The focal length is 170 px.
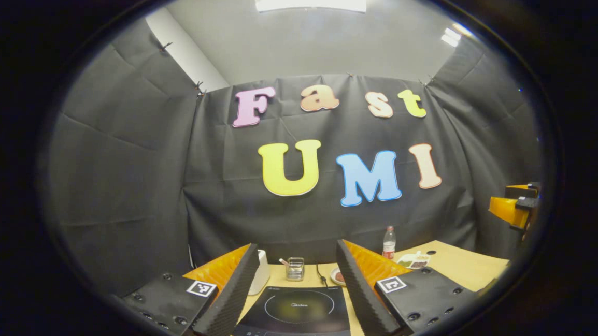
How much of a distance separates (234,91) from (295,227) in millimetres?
1246

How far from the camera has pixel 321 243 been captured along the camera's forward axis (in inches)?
32.18

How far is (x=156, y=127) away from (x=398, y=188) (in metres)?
1.540

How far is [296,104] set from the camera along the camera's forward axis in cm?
107.3

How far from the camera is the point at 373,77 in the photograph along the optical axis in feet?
3.670

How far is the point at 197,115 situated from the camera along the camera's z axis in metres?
1.076

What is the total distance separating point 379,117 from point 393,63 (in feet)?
6.435

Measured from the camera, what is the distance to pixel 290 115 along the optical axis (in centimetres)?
104.4

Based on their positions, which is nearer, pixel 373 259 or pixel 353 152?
pixel 373 259

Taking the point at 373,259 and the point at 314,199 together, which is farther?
the point at 314,199

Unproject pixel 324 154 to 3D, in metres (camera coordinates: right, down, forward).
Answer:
(0.150, -0.089, 0.952)

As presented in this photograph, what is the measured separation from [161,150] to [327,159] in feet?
3.319

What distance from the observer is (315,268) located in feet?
2.404

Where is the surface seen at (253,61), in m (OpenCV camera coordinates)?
(-0.702, -1.959, 2.082)

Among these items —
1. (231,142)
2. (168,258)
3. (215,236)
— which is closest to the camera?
(168,258)

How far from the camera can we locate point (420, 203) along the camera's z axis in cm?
81.3

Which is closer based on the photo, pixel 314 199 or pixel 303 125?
pixel 314 199

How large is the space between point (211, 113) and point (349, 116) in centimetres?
101.6

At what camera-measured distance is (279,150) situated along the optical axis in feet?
3.168

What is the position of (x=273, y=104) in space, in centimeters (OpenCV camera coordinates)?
(-17.4, -51.5, 108.6)

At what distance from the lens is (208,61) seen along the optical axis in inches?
70.78

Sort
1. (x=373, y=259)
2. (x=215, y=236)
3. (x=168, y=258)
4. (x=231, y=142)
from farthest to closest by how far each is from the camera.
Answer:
(x=231, y=142)
(x=215, y=236)
(x=168, y=258)
(x=373, y=259)

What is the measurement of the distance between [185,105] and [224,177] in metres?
0.773
